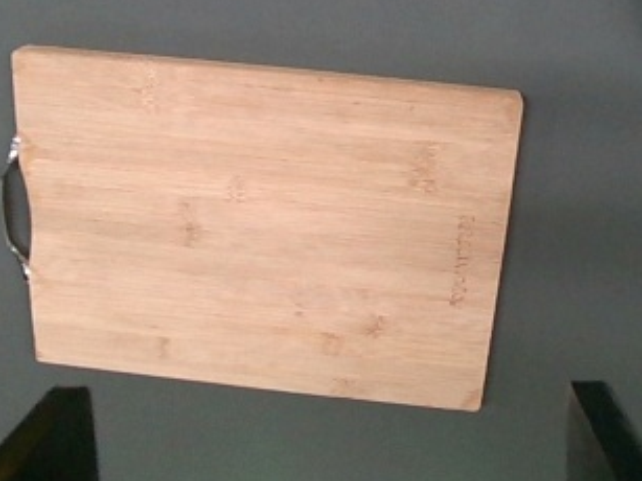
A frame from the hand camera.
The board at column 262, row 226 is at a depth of 0.548 m.
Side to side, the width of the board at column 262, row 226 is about 0.326 m.
